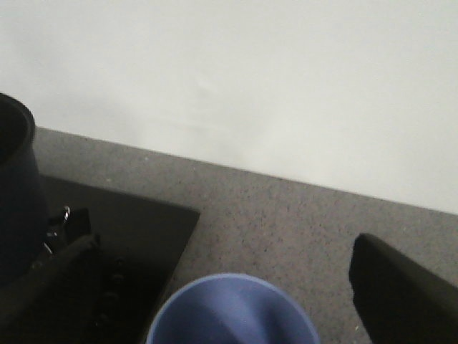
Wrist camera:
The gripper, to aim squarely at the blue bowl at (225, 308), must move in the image down.
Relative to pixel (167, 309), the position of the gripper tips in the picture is higher.
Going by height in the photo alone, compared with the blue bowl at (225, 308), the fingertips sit higher.
